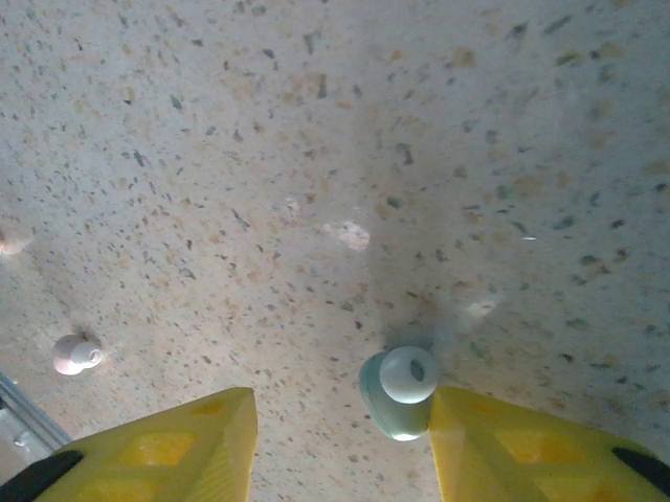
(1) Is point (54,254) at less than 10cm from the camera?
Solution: No.
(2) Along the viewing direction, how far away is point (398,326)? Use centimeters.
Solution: 9.9cm.
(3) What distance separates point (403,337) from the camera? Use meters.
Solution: 0.099m.
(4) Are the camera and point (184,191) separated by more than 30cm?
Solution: No.
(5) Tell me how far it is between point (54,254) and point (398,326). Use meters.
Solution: 0.162m.
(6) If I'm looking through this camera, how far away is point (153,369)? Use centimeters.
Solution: 17.6cm.
